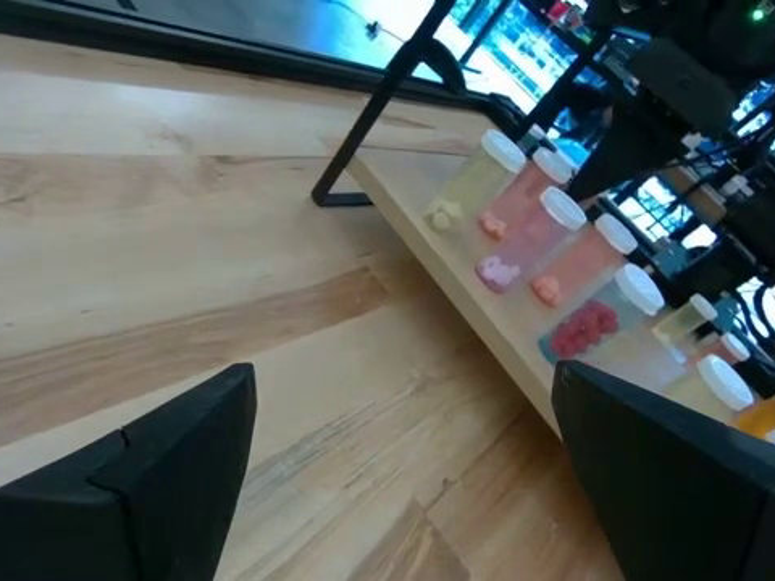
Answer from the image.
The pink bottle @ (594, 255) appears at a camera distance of 30.1cm.
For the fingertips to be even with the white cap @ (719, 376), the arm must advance 11.7cm.
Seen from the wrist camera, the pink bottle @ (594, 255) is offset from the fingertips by 12.6cm right.
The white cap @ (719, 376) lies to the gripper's right.
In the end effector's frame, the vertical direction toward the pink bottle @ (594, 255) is down.
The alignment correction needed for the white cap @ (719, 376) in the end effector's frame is 15.8cm right and 6.2cm down.
